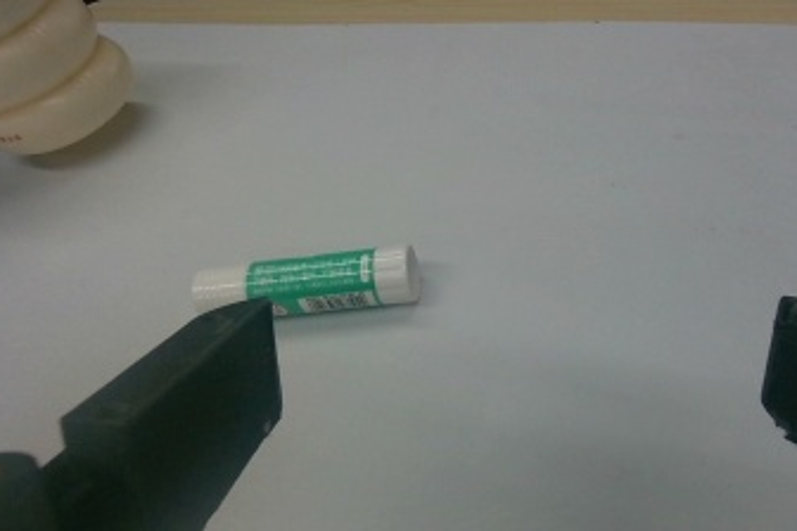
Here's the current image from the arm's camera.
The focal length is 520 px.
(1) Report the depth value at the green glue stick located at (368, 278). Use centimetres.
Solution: 21.2 centimetres
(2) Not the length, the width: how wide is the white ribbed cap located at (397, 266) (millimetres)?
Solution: 18 millimetres
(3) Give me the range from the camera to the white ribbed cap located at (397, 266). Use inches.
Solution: 8.3 inches
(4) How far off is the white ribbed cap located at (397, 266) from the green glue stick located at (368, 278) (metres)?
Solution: 0.013 metres
